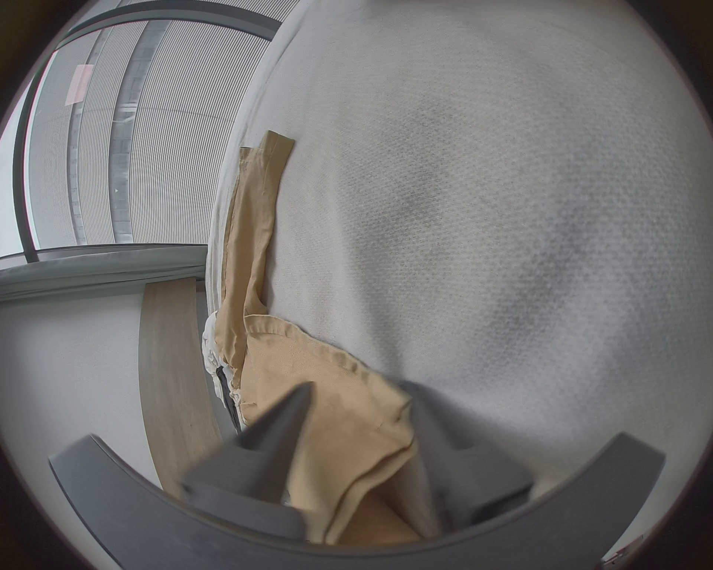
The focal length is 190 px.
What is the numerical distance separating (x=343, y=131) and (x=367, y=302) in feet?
0.32

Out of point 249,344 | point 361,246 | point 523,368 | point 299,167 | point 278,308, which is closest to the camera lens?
point 523,368

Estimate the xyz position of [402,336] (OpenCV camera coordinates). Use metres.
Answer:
(0.019, 0.020, 0.076)

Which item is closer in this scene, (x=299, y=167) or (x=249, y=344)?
(x=299, y=167)

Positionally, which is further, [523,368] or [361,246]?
[361,246]

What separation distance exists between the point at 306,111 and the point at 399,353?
7.67 inches

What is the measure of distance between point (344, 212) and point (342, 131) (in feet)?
0.17

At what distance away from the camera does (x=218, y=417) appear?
0.70 m

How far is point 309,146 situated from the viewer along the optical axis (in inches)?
4.77

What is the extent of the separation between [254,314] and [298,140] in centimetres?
17.8

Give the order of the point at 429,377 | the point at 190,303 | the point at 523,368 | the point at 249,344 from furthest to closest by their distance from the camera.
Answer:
the point at 190,303, the point at 249,344, the point at 429,377, the point at 523,368

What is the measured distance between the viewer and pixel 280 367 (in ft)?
0.55

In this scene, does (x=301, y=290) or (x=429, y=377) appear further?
(x=301, y=290)

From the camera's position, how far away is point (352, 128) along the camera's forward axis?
87mm

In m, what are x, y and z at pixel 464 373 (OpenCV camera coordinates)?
(0.038, 0.030, 0.057)

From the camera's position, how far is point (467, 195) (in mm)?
52

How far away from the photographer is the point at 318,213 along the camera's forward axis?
0.11m

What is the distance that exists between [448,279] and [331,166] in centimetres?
9.2

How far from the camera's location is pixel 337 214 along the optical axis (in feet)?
0.33

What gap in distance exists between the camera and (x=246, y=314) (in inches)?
7.76

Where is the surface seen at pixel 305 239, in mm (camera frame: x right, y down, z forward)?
(-34, -33, 128)

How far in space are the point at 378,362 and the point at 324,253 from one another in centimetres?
6.8

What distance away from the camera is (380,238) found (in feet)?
0.26
